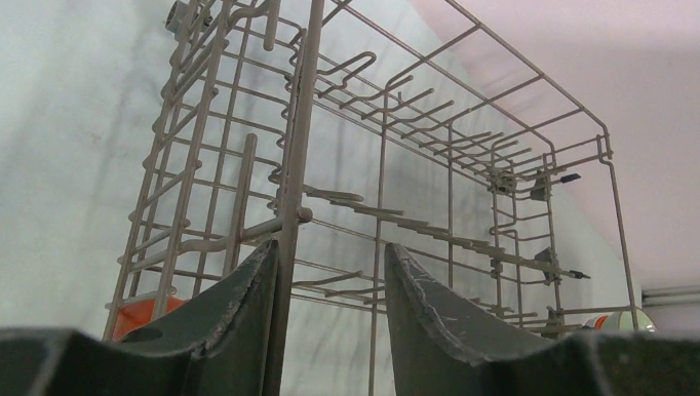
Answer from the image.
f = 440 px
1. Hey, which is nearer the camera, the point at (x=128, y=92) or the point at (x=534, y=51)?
The point at (x=128, y=92).
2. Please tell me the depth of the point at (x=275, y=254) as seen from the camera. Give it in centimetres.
13.1 centimeters.
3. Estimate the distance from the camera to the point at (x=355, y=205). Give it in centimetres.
46.0 centimeters.
